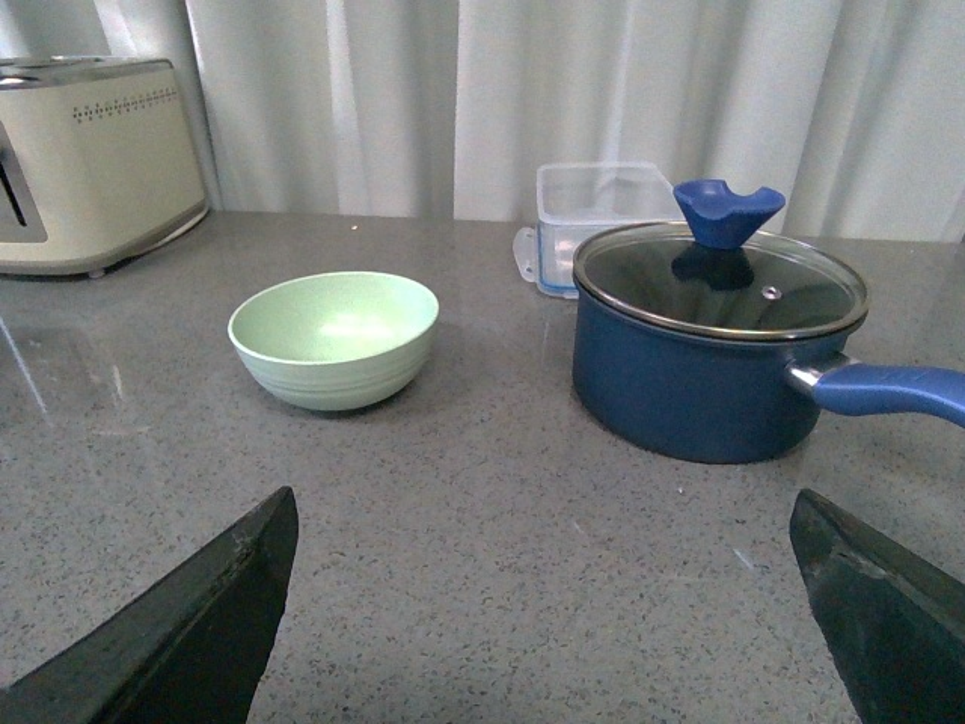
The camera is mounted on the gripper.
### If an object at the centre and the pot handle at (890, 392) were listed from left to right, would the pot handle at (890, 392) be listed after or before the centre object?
after

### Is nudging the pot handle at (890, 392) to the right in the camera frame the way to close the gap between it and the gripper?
no

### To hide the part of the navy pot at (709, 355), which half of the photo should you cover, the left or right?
right

